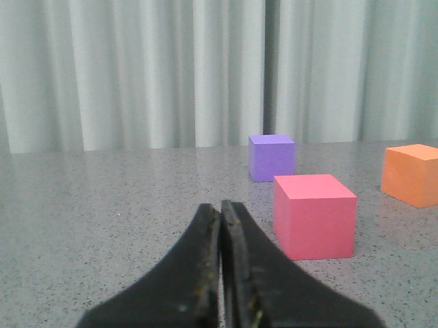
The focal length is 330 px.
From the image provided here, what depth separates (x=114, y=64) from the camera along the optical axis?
2.281 ft

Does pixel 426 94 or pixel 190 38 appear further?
pixel 426 94

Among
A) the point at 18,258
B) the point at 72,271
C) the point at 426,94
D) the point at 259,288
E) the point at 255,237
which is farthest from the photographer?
the point at 426,94

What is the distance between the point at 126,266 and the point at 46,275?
67 millimetres

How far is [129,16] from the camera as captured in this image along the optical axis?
67.2 centimetres

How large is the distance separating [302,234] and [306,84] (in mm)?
505

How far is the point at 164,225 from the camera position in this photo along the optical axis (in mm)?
379

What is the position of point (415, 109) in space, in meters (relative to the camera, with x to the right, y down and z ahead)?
(0.448, -0.088, 0.772)

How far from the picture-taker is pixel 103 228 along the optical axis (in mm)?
372

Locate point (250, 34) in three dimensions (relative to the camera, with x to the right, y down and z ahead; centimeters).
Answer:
(6.1, -23.0, 67.8)

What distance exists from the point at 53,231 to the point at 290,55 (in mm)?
537

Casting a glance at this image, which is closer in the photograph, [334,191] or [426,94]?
[334,191]

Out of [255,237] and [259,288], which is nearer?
[259,288]

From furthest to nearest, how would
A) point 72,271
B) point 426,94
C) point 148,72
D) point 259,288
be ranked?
point 426,94, point 148,72, point 72,271, point 259,288

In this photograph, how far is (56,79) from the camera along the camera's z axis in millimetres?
702

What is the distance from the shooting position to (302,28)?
69.1cm

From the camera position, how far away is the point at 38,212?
41.9 cm

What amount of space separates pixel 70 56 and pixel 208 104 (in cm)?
29.0

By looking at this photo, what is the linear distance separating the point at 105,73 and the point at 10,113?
0.663 ft

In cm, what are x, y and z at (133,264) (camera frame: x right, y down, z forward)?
(-7.8, 10.5, 30.6)

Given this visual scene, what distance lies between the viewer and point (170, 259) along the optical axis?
0.252 ft

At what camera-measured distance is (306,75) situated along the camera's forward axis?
735 mm

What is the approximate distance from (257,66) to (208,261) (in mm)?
649
